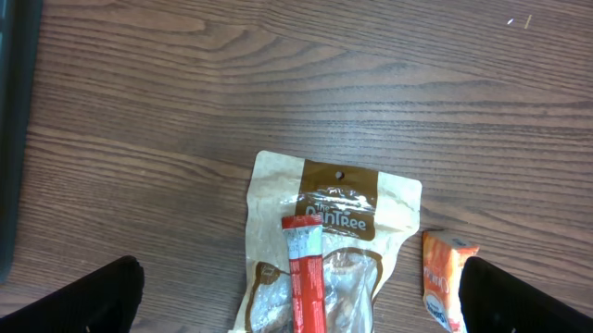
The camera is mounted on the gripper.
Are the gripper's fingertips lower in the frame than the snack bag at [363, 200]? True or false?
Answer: True
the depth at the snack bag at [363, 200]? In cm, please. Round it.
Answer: 26 centimeters
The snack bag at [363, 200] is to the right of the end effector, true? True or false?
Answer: True
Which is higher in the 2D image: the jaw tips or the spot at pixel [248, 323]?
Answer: The jaw tips
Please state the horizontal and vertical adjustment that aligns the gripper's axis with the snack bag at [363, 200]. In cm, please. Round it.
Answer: 6 centimeters to the right and 7 centimeters down
